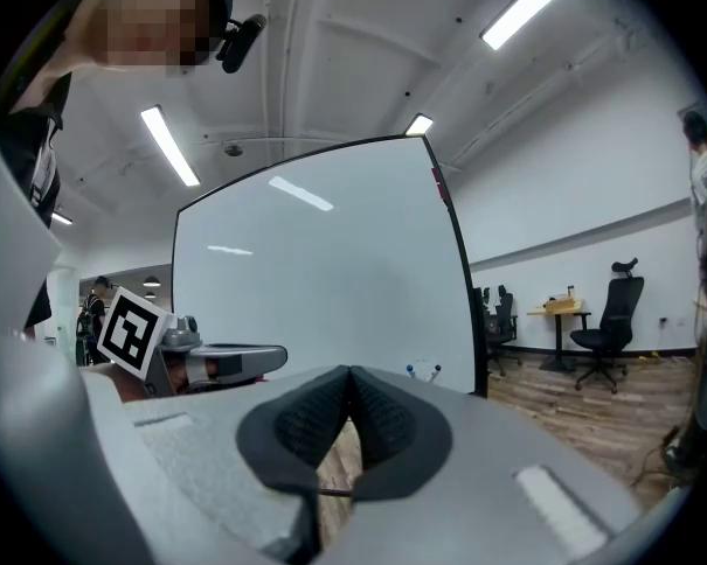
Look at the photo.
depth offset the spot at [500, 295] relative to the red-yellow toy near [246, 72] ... no red-yellow toy visible
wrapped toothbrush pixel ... not found
